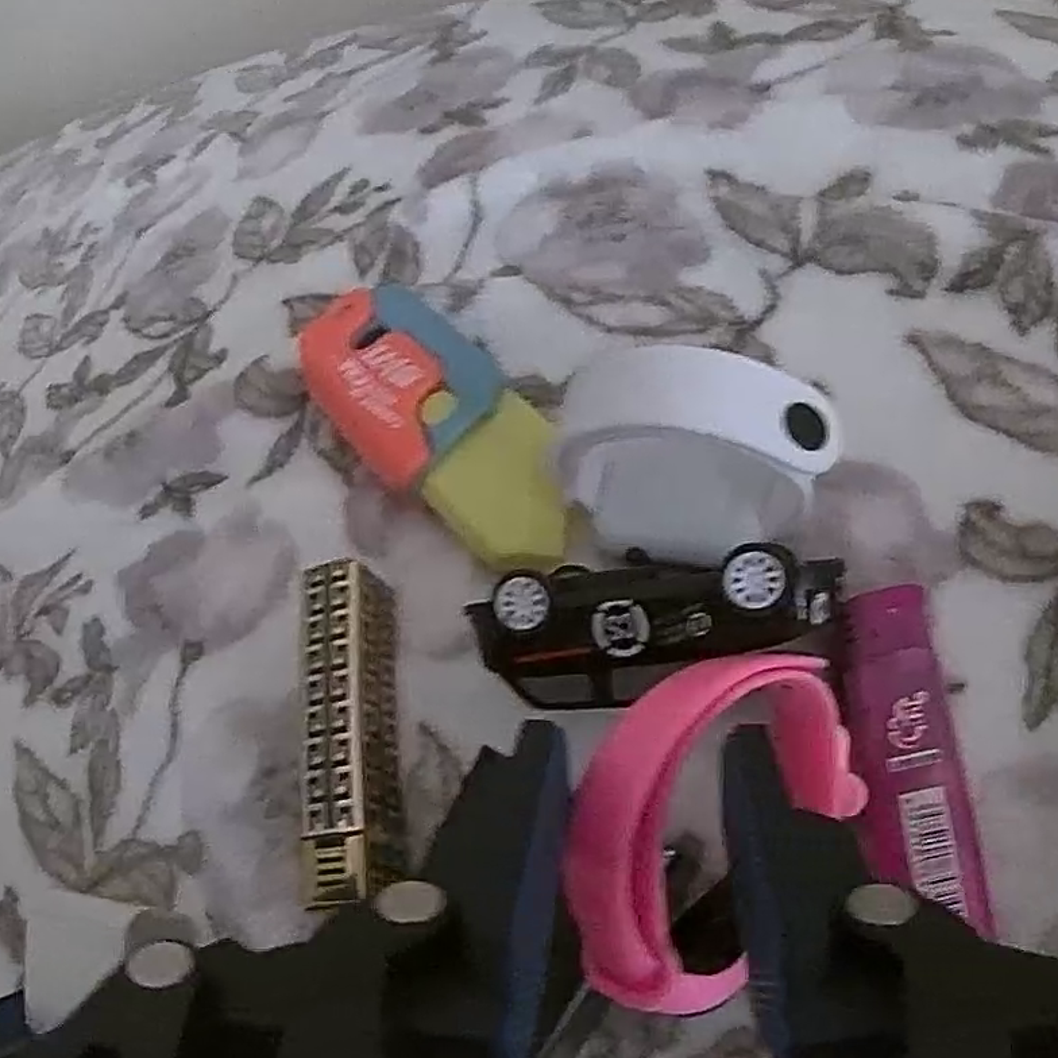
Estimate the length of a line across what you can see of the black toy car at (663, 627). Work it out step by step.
True size ~ 6.7 cm
Edge pixels: (479, 649), (841, 607)
Apparent size = sqrt((841 - 479)**2 + (649 - 607)**2) = 364 px
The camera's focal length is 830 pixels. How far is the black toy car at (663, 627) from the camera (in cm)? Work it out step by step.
Depth = focal length * true size / apparent size = 830 * 6.7 / 364 = 15.3 cm
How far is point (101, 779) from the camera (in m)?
0.19
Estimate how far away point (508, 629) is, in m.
0.15
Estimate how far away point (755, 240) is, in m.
0.23
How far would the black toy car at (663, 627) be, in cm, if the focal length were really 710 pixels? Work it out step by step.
Depth = focal length * true size / apparent size = 710 * 6.7 / 364 = 13.1 cm
